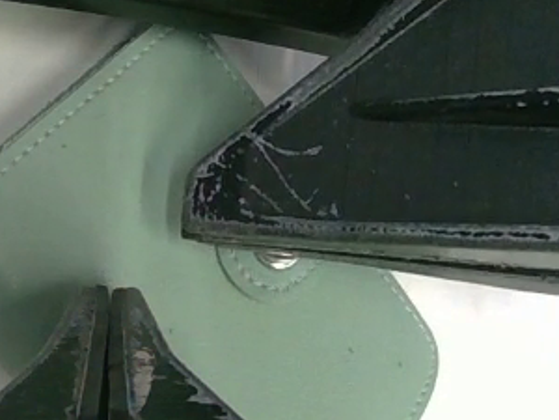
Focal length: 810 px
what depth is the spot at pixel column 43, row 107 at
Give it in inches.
6.4 in

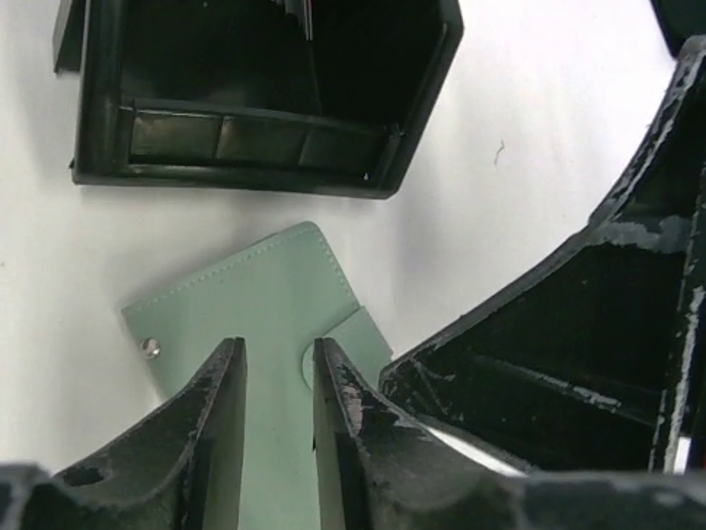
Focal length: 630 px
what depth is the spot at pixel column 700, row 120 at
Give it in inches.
5.3 in

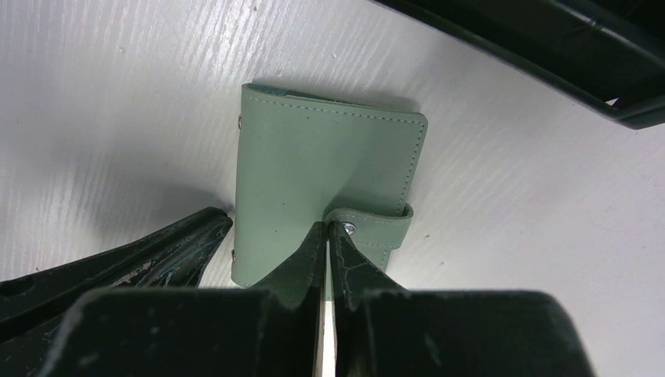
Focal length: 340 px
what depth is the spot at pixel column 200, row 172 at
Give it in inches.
6.5 in

